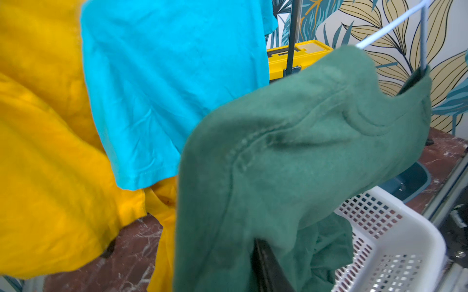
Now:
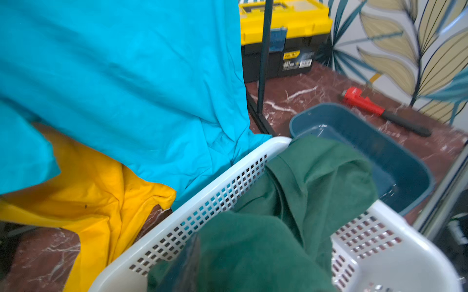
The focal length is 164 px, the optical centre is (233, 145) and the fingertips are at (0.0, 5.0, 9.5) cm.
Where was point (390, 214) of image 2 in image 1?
[391, 197]
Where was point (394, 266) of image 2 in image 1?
[400, 238]
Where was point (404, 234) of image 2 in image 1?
[402, 211]
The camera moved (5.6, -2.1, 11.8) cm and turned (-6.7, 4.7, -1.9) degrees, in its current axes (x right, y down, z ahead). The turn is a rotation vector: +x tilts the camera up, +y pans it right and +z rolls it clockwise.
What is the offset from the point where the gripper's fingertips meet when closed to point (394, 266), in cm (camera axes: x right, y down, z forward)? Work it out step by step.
Match in image 1: (400, 238)
Lens distortion: small
With the camera's turn undone = (400, 238) rotated by (6.7, -4.7, 1.9) degrees = (364, 213)
Disparity in y = 213 - 266 = -53 px
Pixels from centre = 213 - 145 = 68 px
Depth = (focal length × move down - pixels from centre × move ahead) / disparity = (164 × (-2.1) - 68 × 11.8) / (-53) = (-344.4 - 802.4) / (-53) = -1146.8 / (-53) = 21.6 cm
Right of the camera ≈ 21.3 cm
Down from the camera ≈ 15.0 cm
From the fingertips = (right, down, depth) - fingertips = (21.3, 15.0, 21.6) - (0.0, 5.0, 9.5) = (21.3, 10.0, 12.1) cm
Is that point where the fingertips would close? no
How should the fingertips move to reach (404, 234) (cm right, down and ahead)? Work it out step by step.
Match in image 1: (402, 211)
Lens distortion: small
With the camera's turn undone = (402, 211) rotated by (6.7, -4.7, 1.9) degrees = (369, 190)
Disparity in y = 190 - 234 = -44 px
Pixels from centre = 190 - 145 = 45 px
Depth = (focal length × move down - pixels from centre × move ahead) / disparity = (164 × (-2.1) - 45 × 11.8) / (-44) = (-344.4 - 531) / (-44) = -875.4 / (-44) = 19.9 cm
Right of the camera ≈ 20.8 cm
Down from the camera ≈ 10.2 cm
From the fingertips = (right, down, depth) - fingertips = (20.8, 10.2, 19.9) - (0.0, 5.0, 9.5) = (20.8, 5.2, 10.4) cm
Is that point where the fingertips would close? no
